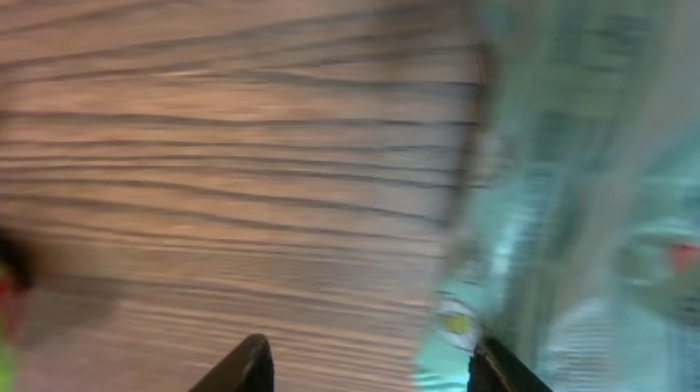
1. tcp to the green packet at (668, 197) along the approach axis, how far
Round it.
2 centimetres
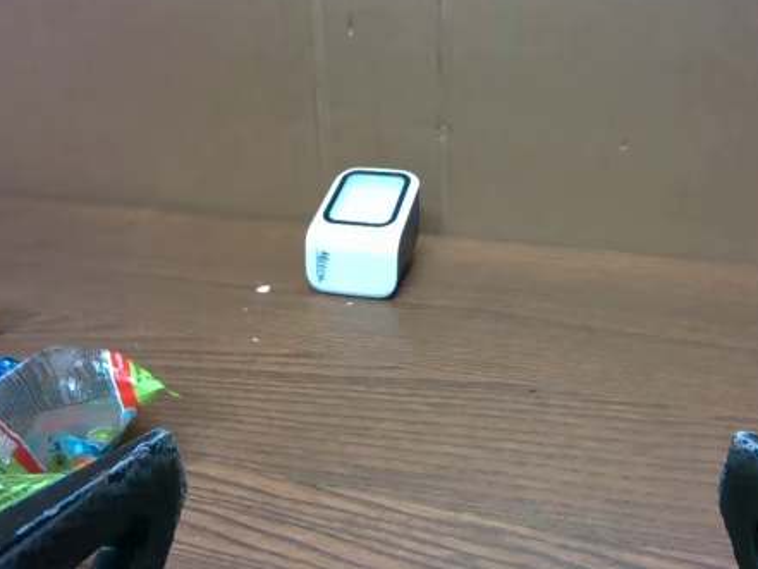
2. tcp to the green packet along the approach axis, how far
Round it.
17 centimetres
